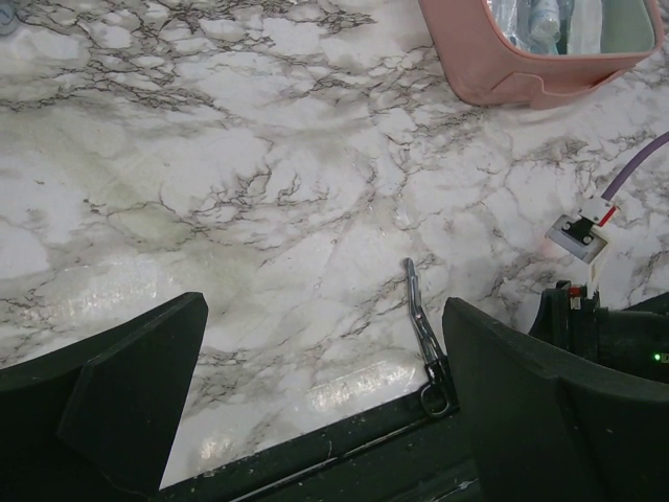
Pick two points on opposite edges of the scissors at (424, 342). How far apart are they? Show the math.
Real size ≈ 14.7 cm
Opposite edges: (405, 261), (442, 415)
Apparent size = √((442 − 405)² + (415 − 261)²) = 158 px
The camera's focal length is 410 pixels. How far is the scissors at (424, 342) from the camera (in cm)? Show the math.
Depth = focal length × real size / apparent size = 410 × 14.7 / 158 = 38.1 cm
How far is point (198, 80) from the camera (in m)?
0.359
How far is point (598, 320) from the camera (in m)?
0.309
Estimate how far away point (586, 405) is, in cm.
6.3
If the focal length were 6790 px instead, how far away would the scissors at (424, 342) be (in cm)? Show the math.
Depth = focal length × real size / apparent size = 6790 × 14.7 / 158 = 631.7 cm
